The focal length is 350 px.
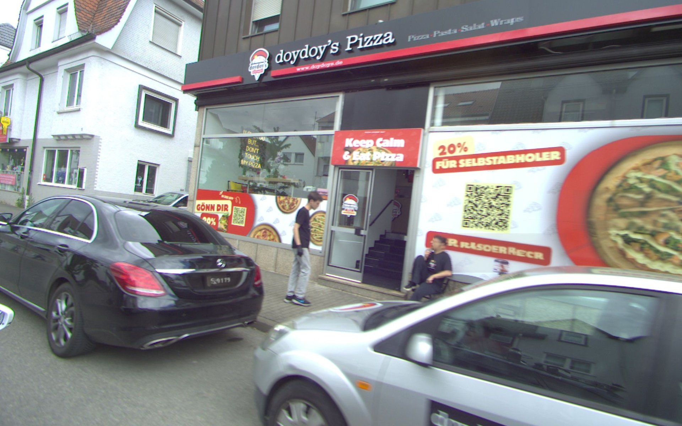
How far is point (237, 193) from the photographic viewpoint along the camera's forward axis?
985 centimetres

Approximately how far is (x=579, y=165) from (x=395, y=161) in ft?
9.01

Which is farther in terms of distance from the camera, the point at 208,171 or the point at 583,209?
the point at 208,171

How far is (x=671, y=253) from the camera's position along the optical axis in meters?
4.39

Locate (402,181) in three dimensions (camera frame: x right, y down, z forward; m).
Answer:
(2.83, -1.86, 16.38)

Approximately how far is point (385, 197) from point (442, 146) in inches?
128

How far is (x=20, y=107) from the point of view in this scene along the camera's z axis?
53.1 feet

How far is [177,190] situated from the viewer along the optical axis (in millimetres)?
15384

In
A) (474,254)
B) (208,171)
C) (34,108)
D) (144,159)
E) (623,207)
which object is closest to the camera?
(623,207)

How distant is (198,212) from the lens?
9.19 meters

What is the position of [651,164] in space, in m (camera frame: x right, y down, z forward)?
(4.01, -0.72, 4.55)

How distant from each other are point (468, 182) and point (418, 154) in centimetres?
94

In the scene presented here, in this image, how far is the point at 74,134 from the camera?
506 inches

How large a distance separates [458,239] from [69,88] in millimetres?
15864

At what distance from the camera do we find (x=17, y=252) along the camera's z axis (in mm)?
3768

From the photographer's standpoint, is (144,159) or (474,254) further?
(144,159)

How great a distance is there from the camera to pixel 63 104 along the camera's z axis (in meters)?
13.7

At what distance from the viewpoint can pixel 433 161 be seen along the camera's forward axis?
6012 mm

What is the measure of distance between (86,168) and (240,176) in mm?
6654

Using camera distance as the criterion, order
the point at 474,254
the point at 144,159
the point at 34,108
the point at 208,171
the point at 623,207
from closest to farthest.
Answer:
the point at 623,207
the point at 474,254
the point at 208,171
the point at 144,159
the point at 34,108

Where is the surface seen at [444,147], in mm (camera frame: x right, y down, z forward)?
(1721, -1215, 5930)

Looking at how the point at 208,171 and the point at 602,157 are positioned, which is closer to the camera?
the point at 602,157

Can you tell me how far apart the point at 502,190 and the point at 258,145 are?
750cm
